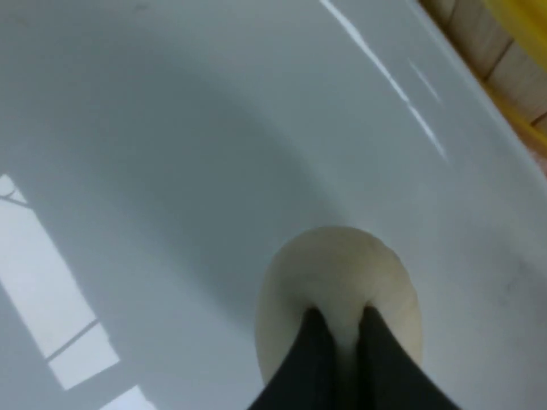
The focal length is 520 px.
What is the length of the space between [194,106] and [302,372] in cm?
11.7

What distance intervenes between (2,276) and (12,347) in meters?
0.026

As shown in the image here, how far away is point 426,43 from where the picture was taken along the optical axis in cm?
14.7

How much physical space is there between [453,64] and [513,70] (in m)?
0.023

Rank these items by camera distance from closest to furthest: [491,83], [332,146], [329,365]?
1. [329,365]
2. [491,83]
3. [332,146]

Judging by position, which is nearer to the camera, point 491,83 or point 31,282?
point 491,83

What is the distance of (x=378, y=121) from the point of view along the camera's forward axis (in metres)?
0.162

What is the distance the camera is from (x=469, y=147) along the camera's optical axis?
146 mm

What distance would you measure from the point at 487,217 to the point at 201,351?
0.103 m

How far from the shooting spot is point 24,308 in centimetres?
19.3

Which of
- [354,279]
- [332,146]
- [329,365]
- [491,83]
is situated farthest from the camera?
[332,146]

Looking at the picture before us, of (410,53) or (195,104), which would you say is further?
(195,104)

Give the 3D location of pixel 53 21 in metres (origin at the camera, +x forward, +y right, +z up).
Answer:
(0.193, -0.078, 0.065)

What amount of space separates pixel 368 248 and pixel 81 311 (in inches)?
4.44

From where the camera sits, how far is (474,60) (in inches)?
5.44

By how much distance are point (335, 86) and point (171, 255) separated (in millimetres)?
80

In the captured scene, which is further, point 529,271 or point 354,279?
point 529,271

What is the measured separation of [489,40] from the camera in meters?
0.124

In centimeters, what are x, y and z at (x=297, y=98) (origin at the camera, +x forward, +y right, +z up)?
(17.0, 0.8, 3.5)

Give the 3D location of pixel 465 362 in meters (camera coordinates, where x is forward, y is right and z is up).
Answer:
(0.153, 0.059, -0.048)

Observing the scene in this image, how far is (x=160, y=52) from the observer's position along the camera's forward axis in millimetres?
184

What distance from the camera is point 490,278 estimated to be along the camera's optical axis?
0.151 meters

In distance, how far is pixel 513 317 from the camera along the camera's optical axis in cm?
14.8
